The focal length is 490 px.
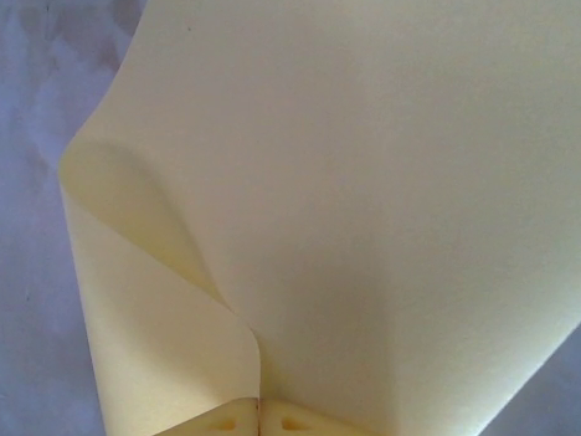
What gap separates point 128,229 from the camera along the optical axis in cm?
10.5

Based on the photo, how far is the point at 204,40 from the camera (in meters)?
0.094

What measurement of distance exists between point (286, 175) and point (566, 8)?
4.6 centimetres

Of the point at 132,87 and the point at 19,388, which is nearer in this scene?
the point at 132,87

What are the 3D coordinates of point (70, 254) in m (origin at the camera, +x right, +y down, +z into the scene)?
(-0.056, 0.009, 0.120)

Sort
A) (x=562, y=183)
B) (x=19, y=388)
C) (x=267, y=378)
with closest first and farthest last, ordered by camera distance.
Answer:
(x=562, y=183), (x=267, y=378), (x=19, y=388)

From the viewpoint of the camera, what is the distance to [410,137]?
0.076m

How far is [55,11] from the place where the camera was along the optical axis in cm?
11.9

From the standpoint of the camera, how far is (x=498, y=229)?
2.80 inches

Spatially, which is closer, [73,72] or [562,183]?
[562,183]

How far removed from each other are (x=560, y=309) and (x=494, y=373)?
0.043ft

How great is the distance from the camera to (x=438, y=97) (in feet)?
0.242

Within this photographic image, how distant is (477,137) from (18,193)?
4.66 inches

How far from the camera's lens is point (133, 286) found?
10.5 centimetres

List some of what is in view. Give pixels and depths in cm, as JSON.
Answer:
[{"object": "paper", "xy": [391, 185], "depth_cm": 7.8}]

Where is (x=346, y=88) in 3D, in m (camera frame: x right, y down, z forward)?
(0.009, -0.021, 0.080)

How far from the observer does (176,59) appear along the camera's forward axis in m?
0.097

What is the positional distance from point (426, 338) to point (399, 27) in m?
0.047
